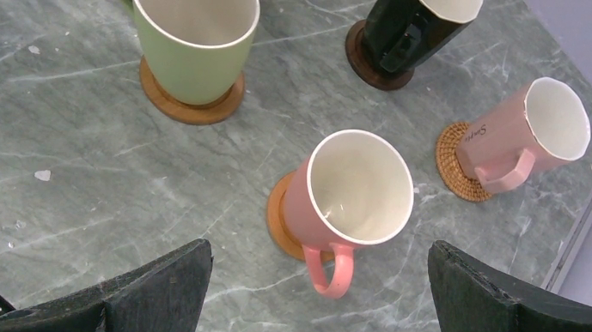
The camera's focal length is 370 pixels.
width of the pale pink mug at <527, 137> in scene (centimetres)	7.4
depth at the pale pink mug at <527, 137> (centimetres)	32.5
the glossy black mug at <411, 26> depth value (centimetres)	32.7
